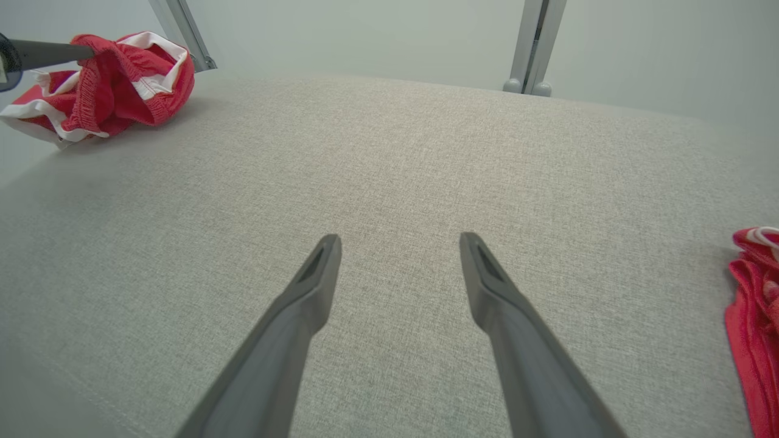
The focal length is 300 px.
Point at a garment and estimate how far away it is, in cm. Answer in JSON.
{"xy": [131, 84], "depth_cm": 36.6}
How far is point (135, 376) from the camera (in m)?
0.204
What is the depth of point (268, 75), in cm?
50.1
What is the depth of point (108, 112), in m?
0.373
